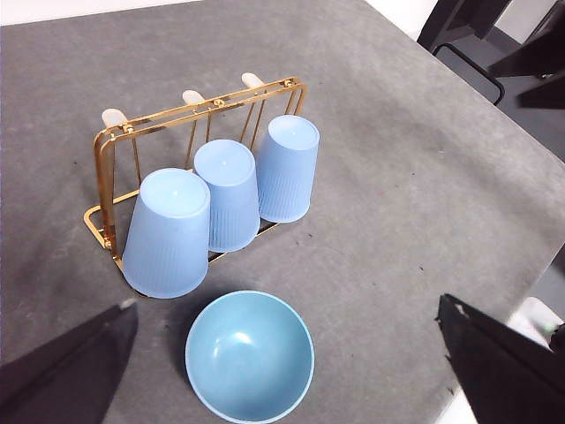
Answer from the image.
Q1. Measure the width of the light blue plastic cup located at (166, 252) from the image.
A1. About 71 millimetres

